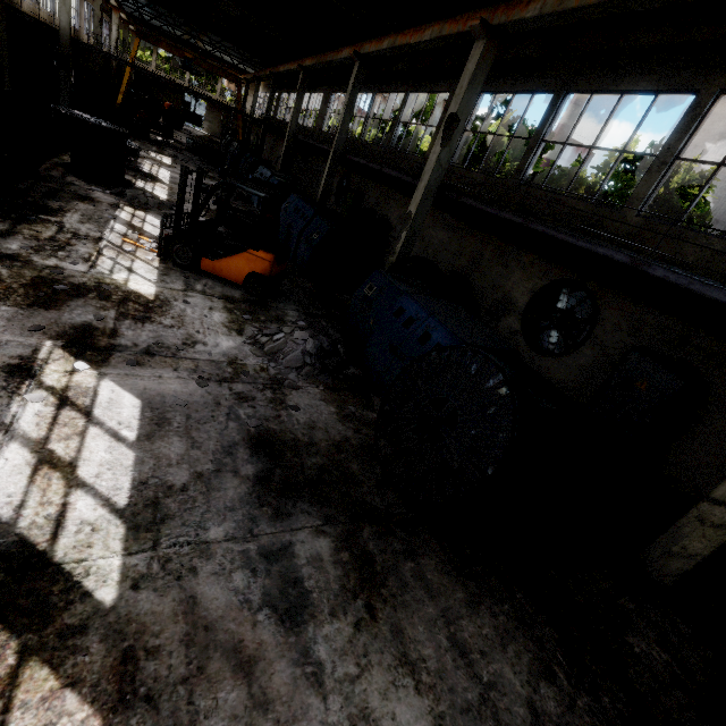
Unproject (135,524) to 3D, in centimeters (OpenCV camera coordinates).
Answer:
(-218, 155, 347)

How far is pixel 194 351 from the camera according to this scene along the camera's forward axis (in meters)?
6.21

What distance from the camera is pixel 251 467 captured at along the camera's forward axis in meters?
4.54

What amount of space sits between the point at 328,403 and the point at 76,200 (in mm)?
10077

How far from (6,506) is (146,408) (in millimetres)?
1704

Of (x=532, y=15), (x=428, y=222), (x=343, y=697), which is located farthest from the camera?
(x=428, y=222)

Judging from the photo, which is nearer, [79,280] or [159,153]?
[79,280]

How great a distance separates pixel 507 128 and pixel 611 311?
20357mm

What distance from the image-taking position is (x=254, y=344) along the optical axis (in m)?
7.12

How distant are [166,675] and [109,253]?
847 centimetres

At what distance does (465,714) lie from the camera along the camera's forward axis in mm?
3135

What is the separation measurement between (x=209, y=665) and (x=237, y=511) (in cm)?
139

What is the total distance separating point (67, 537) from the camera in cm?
318

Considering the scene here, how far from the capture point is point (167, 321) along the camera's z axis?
668cm

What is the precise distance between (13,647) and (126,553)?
84 cm

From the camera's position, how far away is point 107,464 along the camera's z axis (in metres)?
3.89

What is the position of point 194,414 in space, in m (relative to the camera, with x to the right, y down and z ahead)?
(-2.30, 0.71, 4.96)

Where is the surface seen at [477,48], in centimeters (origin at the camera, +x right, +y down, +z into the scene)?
(304, -841, 970)

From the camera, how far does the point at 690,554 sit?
502 cm

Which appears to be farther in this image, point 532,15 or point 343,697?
point 532,15

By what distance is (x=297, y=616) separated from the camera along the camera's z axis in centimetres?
331

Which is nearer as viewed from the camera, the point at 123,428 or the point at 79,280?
the point at 123,428

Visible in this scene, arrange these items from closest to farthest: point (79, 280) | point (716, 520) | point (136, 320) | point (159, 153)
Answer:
point (716, 520) < point (136, 320) < point (79, 280) < point (159, 153)
